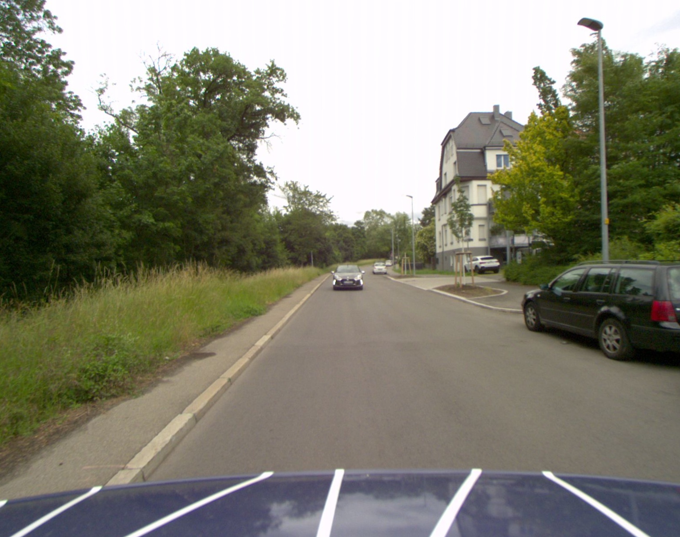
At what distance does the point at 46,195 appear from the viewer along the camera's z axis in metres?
12.4

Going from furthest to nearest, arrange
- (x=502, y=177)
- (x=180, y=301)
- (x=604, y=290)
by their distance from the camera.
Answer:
(x=502, y=177) → (x=180, y=301) → (x=604, y=290)

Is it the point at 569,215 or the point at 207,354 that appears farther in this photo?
the point at 569,215

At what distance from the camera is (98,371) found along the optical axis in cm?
472

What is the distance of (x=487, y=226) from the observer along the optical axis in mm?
38526

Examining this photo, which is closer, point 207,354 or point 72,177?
point 207,354

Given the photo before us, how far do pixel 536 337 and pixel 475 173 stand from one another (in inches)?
1285

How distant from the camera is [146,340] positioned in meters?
6.81

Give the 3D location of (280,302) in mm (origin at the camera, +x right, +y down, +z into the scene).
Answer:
(-2388, 1365, 16536)

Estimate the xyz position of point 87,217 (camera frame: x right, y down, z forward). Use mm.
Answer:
(-8869, -1791, 14284)

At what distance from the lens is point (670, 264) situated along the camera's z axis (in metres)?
9.48

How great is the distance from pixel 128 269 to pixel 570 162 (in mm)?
22721

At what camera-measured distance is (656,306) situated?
17.4 feet

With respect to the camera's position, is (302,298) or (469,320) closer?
(469,320)

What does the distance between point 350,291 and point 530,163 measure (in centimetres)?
1091

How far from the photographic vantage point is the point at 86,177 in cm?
1451

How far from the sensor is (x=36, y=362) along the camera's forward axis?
4333 mm

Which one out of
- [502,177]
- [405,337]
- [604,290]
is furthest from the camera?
[502,177]

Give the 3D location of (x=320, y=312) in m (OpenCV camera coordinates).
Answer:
(-0.62, 1.47, 13.37)

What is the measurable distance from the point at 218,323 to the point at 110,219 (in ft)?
33.8

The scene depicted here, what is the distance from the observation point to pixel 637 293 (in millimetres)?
5990

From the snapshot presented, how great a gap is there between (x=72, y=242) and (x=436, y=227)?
45.2 metres

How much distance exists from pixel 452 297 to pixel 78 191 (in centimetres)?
1439
